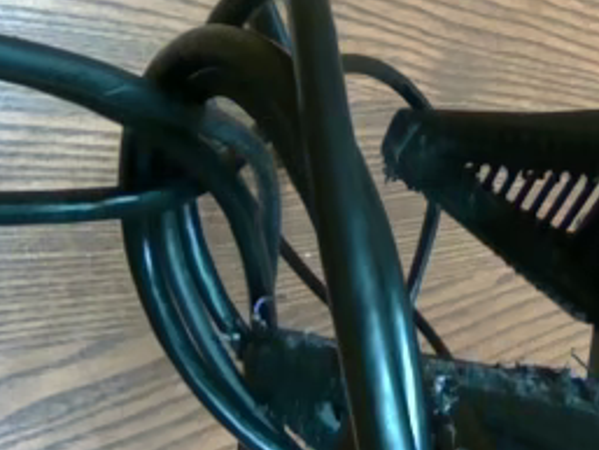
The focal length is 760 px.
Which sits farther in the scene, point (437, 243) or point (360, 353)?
point (437, 243)

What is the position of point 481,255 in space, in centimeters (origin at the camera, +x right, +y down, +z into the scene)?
(10.0, 1.7, 41.0)

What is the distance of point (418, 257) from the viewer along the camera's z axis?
377 mm

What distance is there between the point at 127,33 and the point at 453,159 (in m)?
0.143

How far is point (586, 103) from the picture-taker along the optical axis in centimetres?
46.0

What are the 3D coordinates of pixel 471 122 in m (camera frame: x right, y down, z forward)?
(0.042, -0.025, 0.180)

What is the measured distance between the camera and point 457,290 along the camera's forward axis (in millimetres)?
400

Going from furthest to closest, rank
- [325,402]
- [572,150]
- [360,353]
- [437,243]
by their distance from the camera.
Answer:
[437,243] → [572,150] → [325,402] → [360,353]

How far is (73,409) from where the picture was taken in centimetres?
28.1

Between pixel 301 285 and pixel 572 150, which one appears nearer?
pixel 572 150

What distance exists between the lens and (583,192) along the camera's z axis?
179 millimetres

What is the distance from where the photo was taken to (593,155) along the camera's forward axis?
0.172m

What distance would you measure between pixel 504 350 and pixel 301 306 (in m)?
0.155

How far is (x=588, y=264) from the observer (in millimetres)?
190

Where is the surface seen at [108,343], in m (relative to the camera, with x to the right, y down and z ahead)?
(-0.066, 0.041, 0.286)

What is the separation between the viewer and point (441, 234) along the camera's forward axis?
1.273 feet

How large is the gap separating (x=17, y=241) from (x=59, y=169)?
1.05 inches

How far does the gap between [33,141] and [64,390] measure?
8.6 cm

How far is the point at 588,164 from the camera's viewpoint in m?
0.173

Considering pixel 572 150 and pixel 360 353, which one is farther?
pixel 572 150

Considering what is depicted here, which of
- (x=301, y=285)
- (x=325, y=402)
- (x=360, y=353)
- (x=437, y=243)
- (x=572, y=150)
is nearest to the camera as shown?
(x=360, y=353)

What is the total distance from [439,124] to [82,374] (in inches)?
6.51

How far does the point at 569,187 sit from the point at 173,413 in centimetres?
18.7
